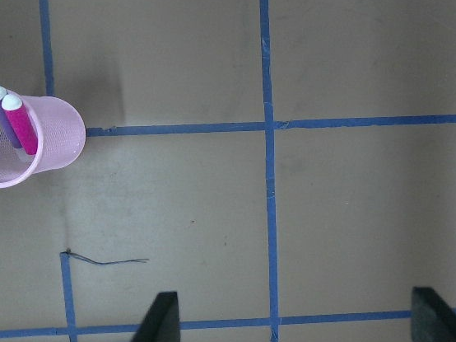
Q1. At which pixel can you see a pink pen, and how far away, in millimeters?
A1. 20,127, 344 mm

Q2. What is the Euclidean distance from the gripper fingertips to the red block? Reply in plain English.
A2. I can't spot any red block.

Q3. Give a pixel on the cup, and its distance along the optical axis in millimeters.
A3. 57,138, 368 mm

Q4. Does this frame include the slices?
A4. Nope.

